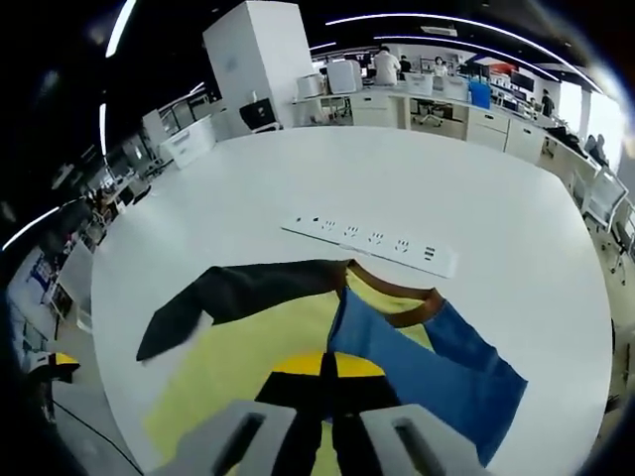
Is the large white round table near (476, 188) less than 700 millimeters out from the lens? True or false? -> true
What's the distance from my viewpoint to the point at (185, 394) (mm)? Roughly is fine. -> about 192 millimeters
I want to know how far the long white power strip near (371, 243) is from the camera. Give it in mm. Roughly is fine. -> about 310 millimeters
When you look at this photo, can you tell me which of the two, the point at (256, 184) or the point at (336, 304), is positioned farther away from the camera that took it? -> the point at (256, 184)
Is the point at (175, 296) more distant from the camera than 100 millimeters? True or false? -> true
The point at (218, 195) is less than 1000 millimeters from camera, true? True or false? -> true
